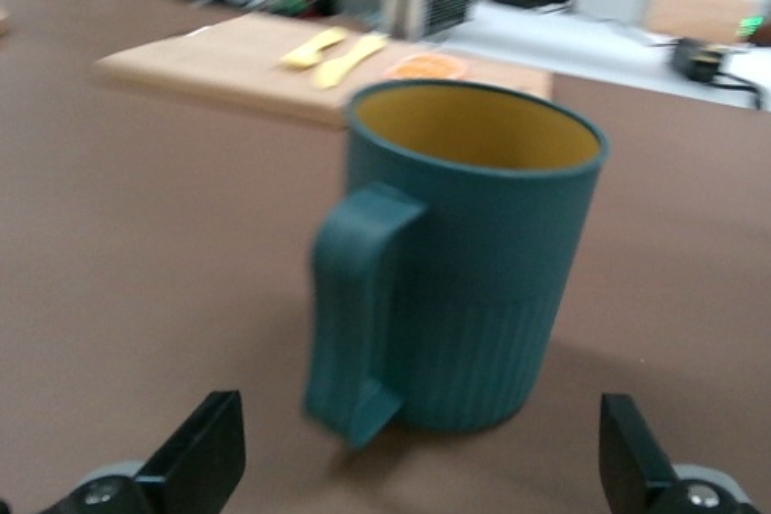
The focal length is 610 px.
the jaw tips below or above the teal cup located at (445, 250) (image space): below
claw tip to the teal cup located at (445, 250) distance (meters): 0.05
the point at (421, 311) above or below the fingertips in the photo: above
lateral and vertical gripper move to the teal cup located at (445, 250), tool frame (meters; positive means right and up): [0.01, 0.05]
